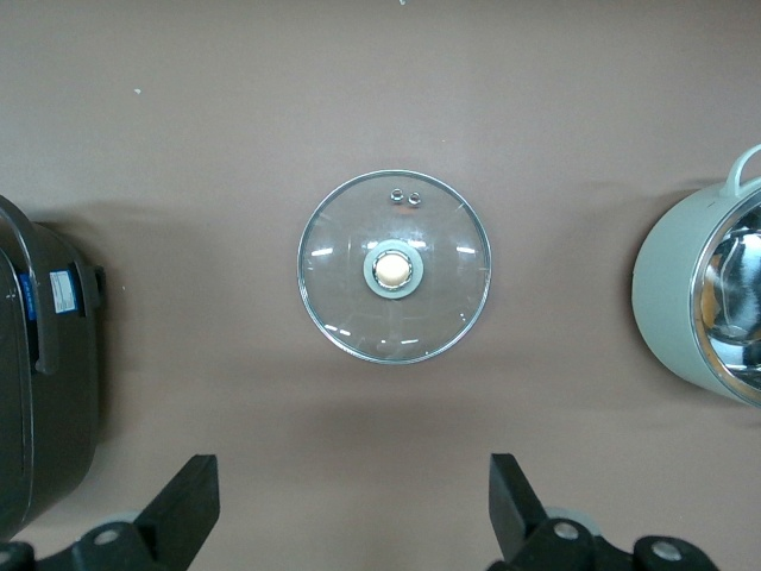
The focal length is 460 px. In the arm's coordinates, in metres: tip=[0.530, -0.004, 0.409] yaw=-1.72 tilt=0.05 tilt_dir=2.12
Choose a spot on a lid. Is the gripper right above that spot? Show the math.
Lid: at (394, 269)
Spot straight below the gripper: (389, 300)
Offset right in the picture: about 0.008 m
Offset up in the picture: about 0.042 m
Picture right, in the arm's axes = (cos(yaw), sin(yaw)) = (cos(-1.72), sin(-1.72)) = (-0.149, -0.989)
Picture up, in the arm's axes = (-sin(yaw), cos(yaw)) = (0.989, -0.149)
Move = offset right * picture right + offset up * picture up = 0.008 * (-0.149, -0.989) + 0.042 * (0.989, -0.149) = (0.040, -0.014) m
New position = tip + move = (0.530, -0.004) + (0.040, -0.014) = (0.570, -0.018) m
Length of the move = sqrt(0.040^2 + (-0.014)^2) = 0.042 m
Lined up (within 0.02 m)? 0.042 >= 0.02, so no
